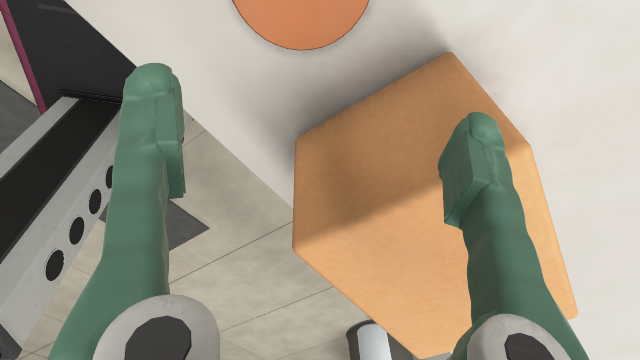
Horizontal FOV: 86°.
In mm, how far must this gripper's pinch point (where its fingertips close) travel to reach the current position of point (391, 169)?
95

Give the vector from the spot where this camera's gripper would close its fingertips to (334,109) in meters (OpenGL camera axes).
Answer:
(0.012, 0.039, -0.168)

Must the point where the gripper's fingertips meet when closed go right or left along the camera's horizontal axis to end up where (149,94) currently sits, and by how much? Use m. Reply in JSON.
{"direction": "left", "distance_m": 0.053}

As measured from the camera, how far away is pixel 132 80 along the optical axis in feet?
0.350

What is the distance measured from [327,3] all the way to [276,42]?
0.150ft

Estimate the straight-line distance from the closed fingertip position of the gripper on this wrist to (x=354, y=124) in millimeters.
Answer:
144

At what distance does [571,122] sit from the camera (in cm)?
31.9

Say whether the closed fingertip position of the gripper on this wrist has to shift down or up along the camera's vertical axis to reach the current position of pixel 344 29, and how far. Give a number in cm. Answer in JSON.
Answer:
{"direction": "up", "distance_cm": 8.7}

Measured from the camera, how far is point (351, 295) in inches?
10.18

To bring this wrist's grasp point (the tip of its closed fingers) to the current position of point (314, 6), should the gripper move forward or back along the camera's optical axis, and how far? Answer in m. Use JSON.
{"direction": "forward", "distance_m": 0.107}

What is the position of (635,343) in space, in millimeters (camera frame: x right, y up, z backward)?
(597, -309, -657)

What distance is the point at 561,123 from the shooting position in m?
0.320

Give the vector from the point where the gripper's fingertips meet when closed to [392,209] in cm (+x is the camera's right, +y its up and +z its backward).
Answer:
(4.1, -3.9, -6.6)

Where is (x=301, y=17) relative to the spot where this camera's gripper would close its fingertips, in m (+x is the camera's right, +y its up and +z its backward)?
(-0.014, 0.092, -0.111)

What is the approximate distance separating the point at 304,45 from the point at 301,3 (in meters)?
0.029

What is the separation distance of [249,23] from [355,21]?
7.6 centimetres

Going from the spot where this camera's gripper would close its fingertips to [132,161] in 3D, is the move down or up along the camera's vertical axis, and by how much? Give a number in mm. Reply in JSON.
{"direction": "down", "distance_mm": 18}

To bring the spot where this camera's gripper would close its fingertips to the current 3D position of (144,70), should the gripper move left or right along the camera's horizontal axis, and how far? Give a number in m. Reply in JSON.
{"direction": "left", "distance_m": 0.055}

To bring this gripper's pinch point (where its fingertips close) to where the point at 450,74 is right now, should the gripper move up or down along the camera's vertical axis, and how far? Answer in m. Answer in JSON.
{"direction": "up", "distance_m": 0.052}

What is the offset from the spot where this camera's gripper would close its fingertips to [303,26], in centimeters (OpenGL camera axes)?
(-1.3, 8.8, -11.6)
